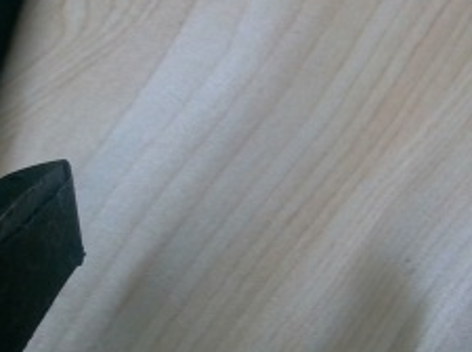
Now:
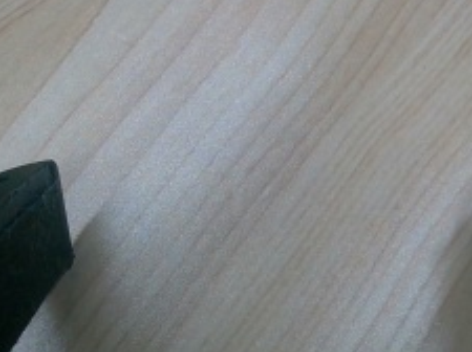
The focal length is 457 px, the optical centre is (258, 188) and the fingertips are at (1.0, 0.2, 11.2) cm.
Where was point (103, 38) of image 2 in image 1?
[161, 93]
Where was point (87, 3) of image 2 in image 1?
[145, 58]
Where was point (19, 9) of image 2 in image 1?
[85, 61]
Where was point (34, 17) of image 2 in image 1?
[98, 69]
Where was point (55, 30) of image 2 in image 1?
[117, 83]
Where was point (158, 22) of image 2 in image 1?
[208, 81]
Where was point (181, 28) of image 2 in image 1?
[228, 88]
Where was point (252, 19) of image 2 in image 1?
[290, 84]
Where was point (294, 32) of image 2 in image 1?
[326, 98]
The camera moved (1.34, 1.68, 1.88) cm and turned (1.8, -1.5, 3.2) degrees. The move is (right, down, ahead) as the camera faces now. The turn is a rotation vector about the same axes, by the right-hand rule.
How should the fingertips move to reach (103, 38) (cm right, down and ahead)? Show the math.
In image 1: (161, 93)
Lens distortion: small
Without the rotation = (161, 93) rotated by (-1.8, 1.5, -3.2) degrees = (169, 113)
Disparity in y = 113 - 38 = 75 px
Pixels from centre = 113 - 188 = -75 px
Depth = (focal length · move down - pixels from centre · move ahead) / disparity = (457 · 1.68 - (-75) · 1.88) / 75 = (767.76 - (-141)) / 75 = 908.76 / 75 = 12.1 cm
Right of the camera = (x - centre x) · depth / focal length = (103 - 258) · 12.1 / 457 = -4.1 cm
Down from the camera = (y - centre y) · depth / focal length = (38 - 188) · 12.1 / 457 = -4.0 cm
Offset = (right, down, depth) - fingertips = (-4.1, -4.0, 12.1) - (1.0, 0.2, 11.2) = (-5.1, -4.2, 0.9) cm
Between the fingers? no
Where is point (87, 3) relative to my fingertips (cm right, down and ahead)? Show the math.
In image 1: (145, 58)
Lens distortion: small
Without the rotation = (145, 58) rotated by (-1.8, 1.5, -3.2) degrees = (152, 80)
Disparity in y = 80 - 3 = 77 px
Pixels from centre = 80 - 188 = -108 px
Depth = (focal length · move down - pixels from centre · move ahead) / disparity = (457 · 1.68 - (-108) · 1.88) / 77 = (767.76 - (-203.04)) / 77 = 970.8 / 77 = 12.6 cm
Right of the camera = (x - centre x) · depth / focal length = (87 - 258) · 12.6 / 457 = -4.7 cm
Down from the camera = (y - centre y) · depth / focal length = (3 - 188) · 12.6 / 457 = -5.1 cm
Offset = (right, down, depth) - fingertips = (-4.7, -5.1, 12.6) - (1.0, 0.2, 11.2) = (-5.7, -5.3, 1.4) cm
Between the fingers? no
